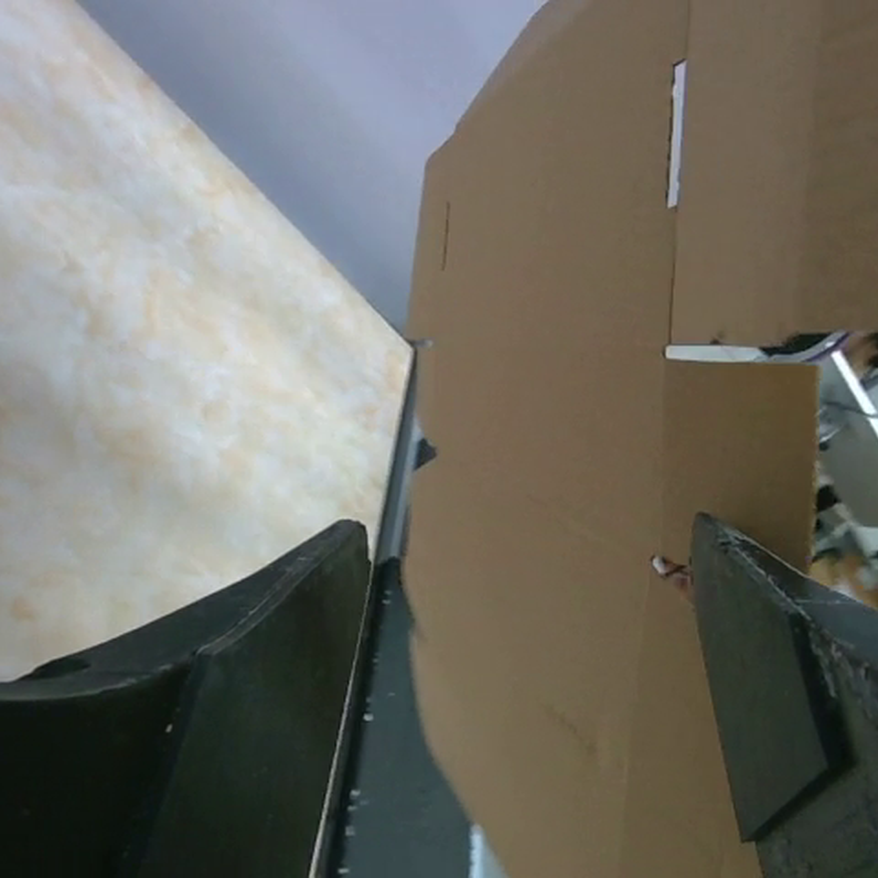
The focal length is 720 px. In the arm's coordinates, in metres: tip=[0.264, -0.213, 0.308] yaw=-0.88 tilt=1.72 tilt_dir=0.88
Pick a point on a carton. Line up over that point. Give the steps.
Carton: at (672, 172)
Going straight down, the gripper lands: left of the image
Offset right in the image ≈ -0.023 m (measured parallel to the ground, though from here the point appears right of the landing spot)
Offset up in the image ≈ 0.060 m
Image right, in the arm's axes = (cos(yaw), sin(yaw)) = (cos(-0.88), sin(-0.88)) = (0.637, -0.771)
Image up, in the arm's axes = (-sin(yaw), cos(yaw)) = (0.771, 0.637)
Move = offset right * image right + offset up * image up = -0.023 * (0.637, -0.771) + 0.060 * (0.771, 0.637) = (0.032, 0.056) m
Goal = tip + move = (0.264, -0.213) + (0.032, 0.056) = (0.296, -0.157) m
Length of the move = sqrt(0.032^2 + 0.056^2) = 0.064 m
Already lined up (within 0.02 m)? 0.064 >= 0.02, so no
